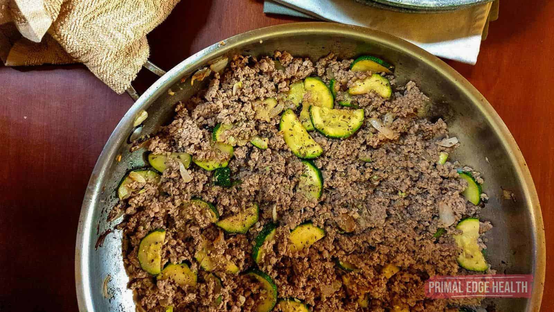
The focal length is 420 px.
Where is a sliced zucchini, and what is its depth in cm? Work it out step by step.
Position in the image: (336, 121)
Edge pixels: (310, 117), (363, 123)
Apparent size = sqrt((363 - 310)^2 + (123 - 117)^2) = 53 px
True size ≈ 3.5 cm
Depth = focal length * true size / apparent size = 420 * 3.5 / 53 = 27.7 cm
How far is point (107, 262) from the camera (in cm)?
25.6
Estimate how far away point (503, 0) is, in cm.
28.9
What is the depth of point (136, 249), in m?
0.264
